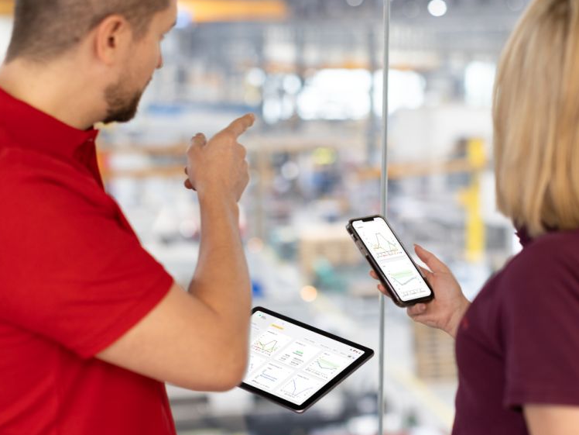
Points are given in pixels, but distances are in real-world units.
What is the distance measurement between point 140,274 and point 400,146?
11896 mm

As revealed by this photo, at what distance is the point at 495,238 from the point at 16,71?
34.3 feet

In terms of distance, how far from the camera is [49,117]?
3.18ft

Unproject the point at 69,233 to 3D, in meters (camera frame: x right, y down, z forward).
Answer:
(-0.25, 0.02, 0.87)

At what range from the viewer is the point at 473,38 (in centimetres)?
936

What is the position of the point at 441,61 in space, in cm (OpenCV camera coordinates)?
(194, -198, 965)

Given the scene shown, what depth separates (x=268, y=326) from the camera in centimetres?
132

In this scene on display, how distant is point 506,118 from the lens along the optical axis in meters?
0.85

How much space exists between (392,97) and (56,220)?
0.82 metres

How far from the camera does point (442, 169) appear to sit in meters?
12.1

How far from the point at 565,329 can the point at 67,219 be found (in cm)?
55

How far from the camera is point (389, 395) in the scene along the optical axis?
994 cm

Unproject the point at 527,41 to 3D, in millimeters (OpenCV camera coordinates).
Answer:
(260, -192, 823)

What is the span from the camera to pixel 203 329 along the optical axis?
2.95 feet

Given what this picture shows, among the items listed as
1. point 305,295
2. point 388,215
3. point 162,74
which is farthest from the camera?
point 305,295

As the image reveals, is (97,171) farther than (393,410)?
No

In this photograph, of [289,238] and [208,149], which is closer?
[208,149]

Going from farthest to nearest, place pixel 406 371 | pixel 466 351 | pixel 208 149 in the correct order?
pixel 406 371 → pixel 208 149 → pixel 466 351

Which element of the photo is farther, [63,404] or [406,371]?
[406,371]

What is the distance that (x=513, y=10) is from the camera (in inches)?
303

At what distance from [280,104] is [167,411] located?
895 centimetres

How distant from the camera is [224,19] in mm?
8130

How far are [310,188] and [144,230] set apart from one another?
11.5ft
